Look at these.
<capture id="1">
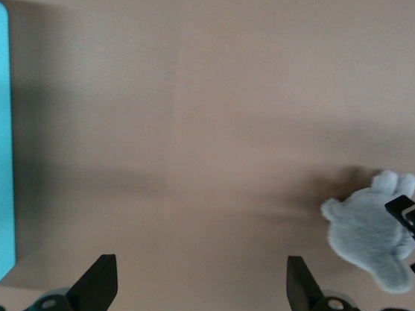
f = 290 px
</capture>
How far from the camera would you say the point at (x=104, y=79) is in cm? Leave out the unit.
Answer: 30.9
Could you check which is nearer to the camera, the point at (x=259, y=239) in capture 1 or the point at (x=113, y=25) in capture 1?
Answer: point at (x=113, y=25) in capture 1
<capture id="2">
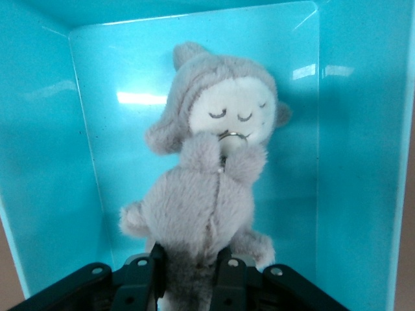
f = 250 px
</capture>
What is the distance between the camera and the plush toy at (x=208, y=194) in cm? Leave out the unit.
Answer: 12.8
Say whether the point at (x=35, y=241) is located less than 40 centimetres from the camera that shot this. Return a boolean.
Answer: true
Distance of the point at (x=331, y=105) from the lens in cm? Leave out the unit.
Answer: 21.0
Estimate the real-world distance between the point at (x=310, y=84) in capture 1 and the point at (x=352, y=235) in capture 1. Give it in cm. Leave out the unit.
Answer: 16.4
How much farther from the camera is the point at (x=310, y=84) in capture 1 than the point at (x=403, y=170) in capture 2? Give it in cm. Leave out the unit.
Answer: 16.2
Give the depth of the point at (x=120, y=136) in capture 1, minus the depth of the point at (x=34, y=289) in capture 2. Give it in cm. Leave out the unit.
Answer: 15.1
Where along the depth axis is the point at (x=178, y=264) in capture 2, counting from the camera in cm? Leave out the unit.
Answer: 12.4
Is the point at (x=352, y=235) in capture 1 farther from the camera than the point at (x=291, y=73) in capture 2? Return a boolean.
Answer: true
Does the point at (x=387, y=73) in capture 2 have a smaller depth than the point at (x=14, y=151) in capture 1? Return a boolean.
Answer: true
